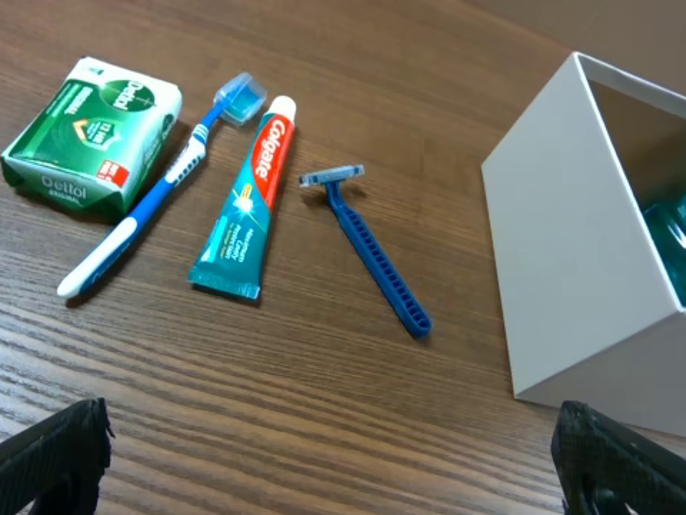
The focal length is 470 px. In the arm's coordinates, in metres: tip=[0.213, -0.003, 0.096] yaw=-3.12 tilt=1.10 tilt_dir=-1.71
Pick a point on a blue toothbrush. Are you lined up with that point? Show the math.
Blue toothbrush: pixel (236, 105)
Going straight down, the gripper lands at: (243, 501)
Offset right in the image ~ -0.033 m
Offset up in the image ~ 0.221 m
Image right, in the arm's axes = (cos(yaw), sin(yaw)) = (cos(-3.12), sin(-3.12)) = (-1.000, -0.022)
Image up, in the arm's axes = (-sin(yaw), cos(yaw)) = (0.022, -1.000)
Move = offset right * image right + offset up * image up = -0.033 * (-1.000, -0.022) + 0.221 * (0.022, -1.000) = (0.038, -0.220) m
Target = tip + move = (0.213, -0.003) + (0.038, -0.220) = (0.251, -0.223) m
Length of the move = sqrt(0.038**2 + (-0.220)**2) = 0.223 m
Lined up (within 0.02 m)? 0.223 >= 0.02, so no
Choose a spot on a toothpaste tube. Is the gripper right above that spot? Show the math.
Toothpaste tube: pixel (226, 272)
Going straight down, the gripper lands at: (243, 501)
Offset right in the image ~ -0.021 m
Offset up in the image ~ 0.097 m
Image right, in the arm's axes = (cos(yaw), sin(yaw)) = (cos(-3.12), sin(-3.12)) = (-1.000, -0.022)
Image up, in the arm's axes = (-sin(yaw), cos(yaw)) = (0.022, -1.000)
Move = offset right * image right + offset up * image up = -0.021 * (-1.000, -0.022) + 0.097 * (0.022, -1.000) = (0.023, -0.097) m
Target = tip + move = (0.213, -0.003) + (0.023, -0.097) = (0.236, -0.100) m
Length of the move = sqrt(0.023**2 + (-0.097)**2) = 0.100 m
Lined up (within 0.02 m)? 0.100 >= 0.02, so no
